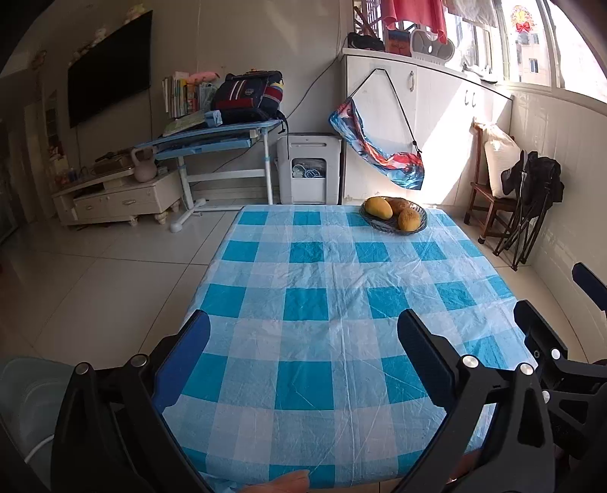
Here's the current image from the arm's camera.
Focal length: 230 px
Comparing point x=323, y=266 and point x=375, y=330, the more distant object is point x=323, y=266.
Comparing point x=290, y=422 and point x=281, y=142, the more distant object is point x=281, y=142.
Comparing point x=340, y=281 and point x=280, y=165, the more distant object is point x=280, y=165.
